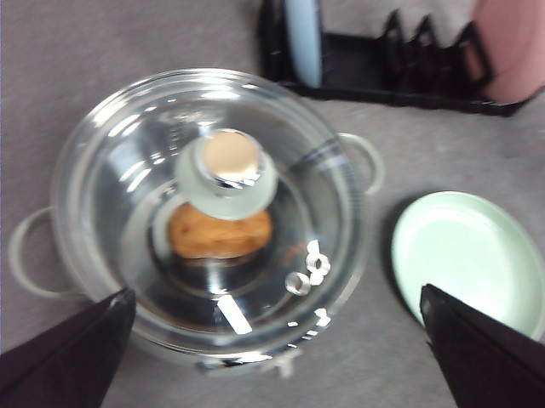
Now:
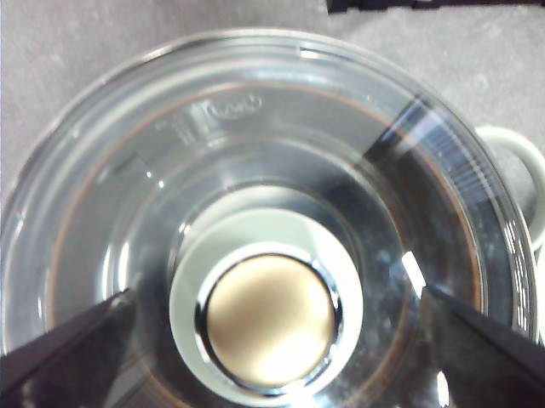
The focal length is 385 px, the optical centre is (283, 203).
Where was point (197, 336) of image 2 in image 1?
[199, 162]
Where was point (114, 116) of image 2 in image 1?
[146, 100]
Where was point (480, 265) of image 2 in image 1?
[342, 197]
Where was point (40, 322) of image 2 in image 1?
[85, 204]
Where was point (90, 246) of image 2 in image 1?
[115, 175]
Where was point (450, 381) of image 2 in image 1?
on the gripper
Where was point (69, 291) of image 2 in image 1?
[100, 197]
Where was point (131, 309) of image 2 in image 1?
on the gripper
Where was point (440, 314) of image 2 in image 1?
on the gripper
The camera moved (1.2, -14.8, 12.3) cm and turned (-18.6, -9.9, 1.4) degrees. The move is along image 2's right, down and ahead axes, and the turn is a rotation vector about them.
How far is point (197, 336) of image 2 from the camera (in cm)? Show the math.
Match in image 1: (199, 162)
Lens distortion: small
Without the rotation = (199, 162) rotated by (18.6, 9.9, -1.4) degrees = (260, 30)
Shift in y = 30 - 336 = -306 px
Pixels from centre = 30 - 203 = -173 px
Depth = (focal length * move down - pixels from centre * move ahead) / shift = (385 * (-14.8) - (-173) * 12.3) / (-306) = (-5698 - (-2127.9)) / (-306) = -3570.1 / (-306) = 11.7 cm
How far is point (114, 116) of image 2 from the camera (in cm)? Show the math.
Match in image 1: (146, 100)
Lens distortion: small
Without the rotation = (146, 100) rotated by (18.6, 9.9, -1.4) degrees = (199, -40)
Shift in y = -40 - 116 = -156 px
Pixels from centre = -40 - 203 = -243 px
Depth = (focal length * move down - pixels from centre * move ahead) / shift = (385 * (-14.8) - (-243) * 12.3) / (-156) = (-5698 - (-2988.9)) / (-156) = -2709.1 / (-156) = 17.4 cm
